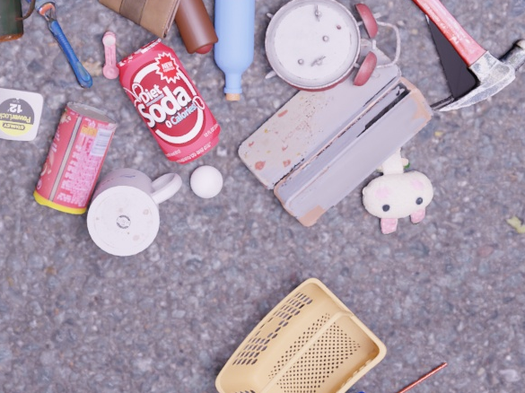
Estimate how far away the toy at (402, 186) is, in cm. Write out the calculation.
Opposite edges: (430, 180), (381, 231)
Real size ≈ 8.8 cm
Size in pixels = √((430 - 381)² + (231 - 180)²) = 71 px
Focal length ≈ 820 px
Depth = focal length × real size / size in pixels = 820 × 8.8 / 71 = 101.6 cm
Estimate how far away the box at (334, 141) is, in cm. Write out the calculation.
Opposite edges: (264, 186), (399, 66)
Real size ≈ 22.3 cm
Size in pixels = √((399 - 264)² + (186 - 66)²) = 181 px
Depth = focal length × real size / size in pixels = 820 × 22.3 / 181 = 101.0 cm
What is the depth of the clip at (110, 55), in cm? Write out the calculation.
Opposite edges: (110, 31), (110, 79)
Real size ≈ 5.9 cm
Size in pixels = 79 - 31 = 48 px
Depth = focal length × real size / size in pixels = 820 × 5.9 / 48 = 100.8 cm
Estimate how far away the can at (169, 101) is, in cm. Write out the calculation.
Opposite edges: (136, 50), (203, 155)
Real size ≈ 14.9 cm
Size in pixels = √((203 - 136)² + (155 - 50)²) = 125 px
Depth = focal length × real size / size in pixels = 820 × 14.9 / 125 = 97.7 cm
